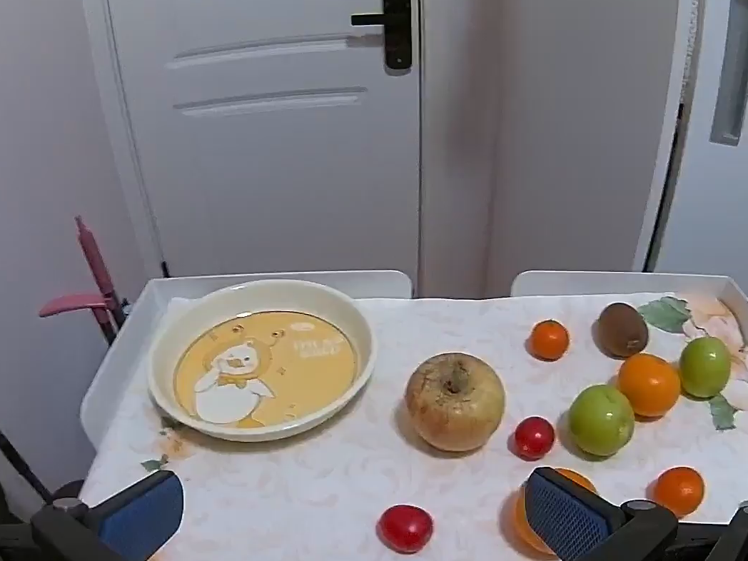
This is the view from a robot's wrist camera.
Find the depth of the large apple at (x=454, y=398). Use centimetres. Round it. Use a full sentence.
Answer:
The distance between the camera and the large apple at (x=454, y=398) comes out to 36 cm.
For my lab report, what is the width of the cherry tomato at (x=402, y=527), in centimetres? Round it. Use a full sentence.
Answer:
The estimated width of the cherry tomato at (x=402, y=527) is 3 cm.
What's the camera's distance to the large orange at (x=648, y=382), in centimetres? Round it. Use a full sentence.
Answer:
The range from the camera to the large orange at (x=648, y=382) is 38 cm.
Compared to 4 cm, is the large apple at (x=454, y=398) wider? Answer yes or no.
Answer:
yes
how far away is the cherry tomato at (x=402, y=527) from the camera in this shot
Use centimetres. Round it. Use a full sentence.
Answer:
From the lens, the cherry tomato at (x=402, y=527) is about 32 cm away.
